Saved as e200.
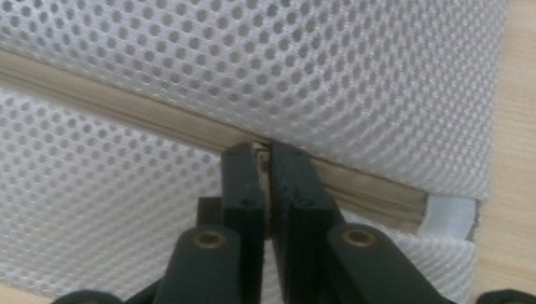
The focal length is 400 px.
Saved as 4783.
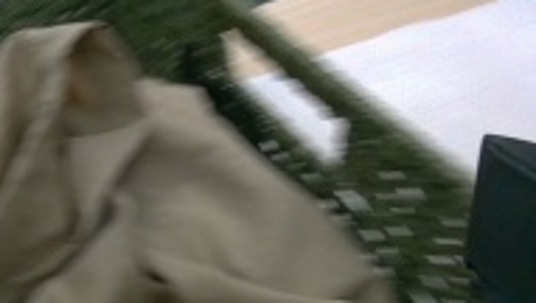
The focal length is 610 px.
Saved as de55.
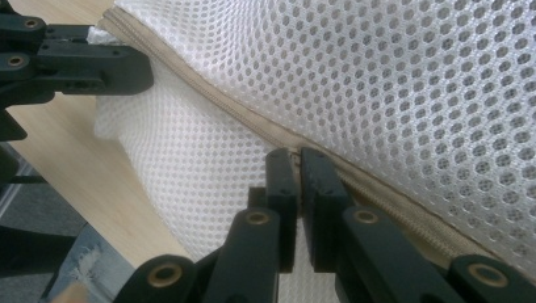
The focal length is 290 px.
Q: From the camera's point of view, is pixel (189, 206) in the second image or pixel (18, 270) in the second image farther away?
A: pixel (189, 206) in the second image
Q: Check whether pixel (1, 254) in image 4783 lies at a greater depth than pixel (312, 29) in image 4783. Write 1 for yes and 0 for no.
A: 0
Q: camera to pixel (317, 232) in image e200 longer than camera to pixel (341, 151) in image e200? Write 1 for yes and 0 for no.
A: 0
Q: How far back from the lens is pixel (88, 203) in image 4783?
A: 195 millimeters
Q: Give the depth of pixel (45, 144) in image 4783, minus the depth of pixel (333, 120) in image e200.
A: 92 millimeters
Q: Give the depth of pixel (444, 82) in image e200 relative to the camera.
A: 105 millimeters
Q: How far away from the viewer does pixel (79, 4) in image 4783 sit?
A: 365 millimeters
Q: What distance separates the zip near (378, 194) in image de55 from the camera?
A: 90 millimeters
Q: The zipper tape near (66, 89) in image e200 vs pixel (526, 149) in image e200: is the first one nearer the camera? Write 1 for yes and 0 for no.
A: 1
